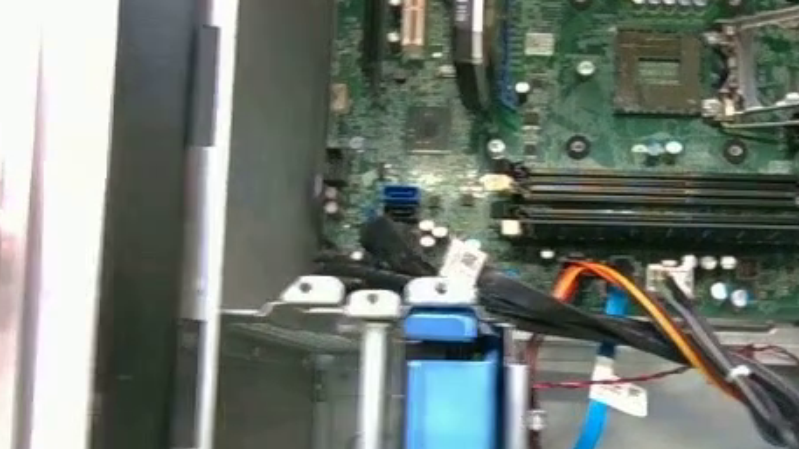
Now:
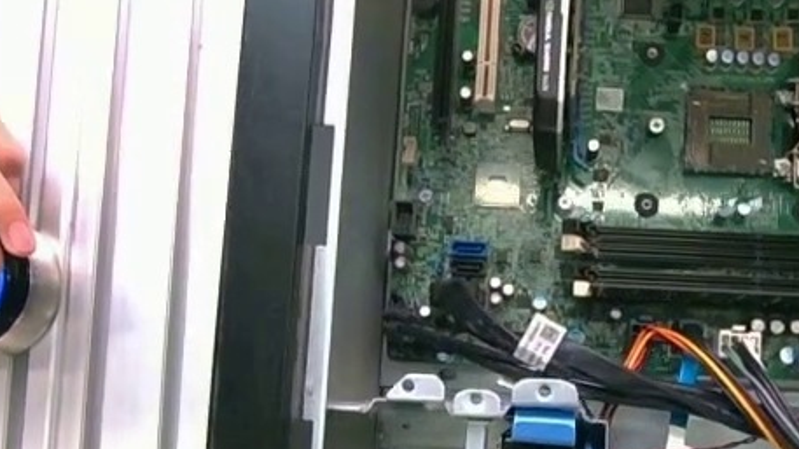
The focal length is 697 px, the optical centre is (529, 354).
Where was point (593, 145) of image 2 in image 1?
[522, 88]
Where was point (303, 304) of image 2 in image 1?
[191, 203]
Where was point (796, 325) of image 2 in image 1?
[727, 261]
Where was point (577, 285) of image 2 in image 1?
[507, 224]
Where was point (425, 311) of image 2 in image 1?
[357, 256]
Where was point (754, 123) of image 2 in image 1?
[683, 64]
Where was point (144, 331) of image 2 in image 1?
[77, 288]
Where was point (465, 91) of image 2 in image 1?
[393, 36]
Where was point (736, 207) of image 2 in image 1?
[667, 146]
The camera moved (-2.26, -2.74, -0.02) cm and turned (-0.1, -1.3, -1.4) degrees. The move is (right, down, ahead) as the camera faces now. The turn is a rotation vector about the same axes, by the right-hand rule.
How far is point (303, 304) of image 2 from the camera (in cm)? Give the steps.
Same point in image 1: (191, 203)
Lens distortion: small
With the camera's turn undone = (191, 203) rotated by (0.1, 1.3, 1.4) degrees = (214, 195)
Parallax in y = 195 − 304 = -109 px
Pixels from centre = 195 − 354 = -159 px
Depth = (focal length × move down − pixels from centre × move ahead) ÷ parallax = (697 × (-2.74) − (-159) × (-0.02)) ÷ (-109) = (-1909.78 − 3.18) ÷ (-109) = -1912.96 ÷ (-109) = 17.6 cm
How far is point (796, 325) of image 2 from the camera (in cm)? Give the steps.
Same point in image 1: (727, 261)
Lens distortion: small
With the camera's turn undone = (727, 261) rotated by (0.1, 1.3, 1.4) degrees = (747, 264)
Parallax in y = 264 − 325 = -61 px
Pixels from centre = 264 − 354 = -90 px
Depth = (focal length × move down − pixels from centre × move ahead) ÷ parallax = (697 × (-2.74) − (-90) × (-0.02)) ÷ (-61) = (-1909.78 − 1.8) ÷ (-61) = -1911.58 ÷ (-61) = 31.3 cm
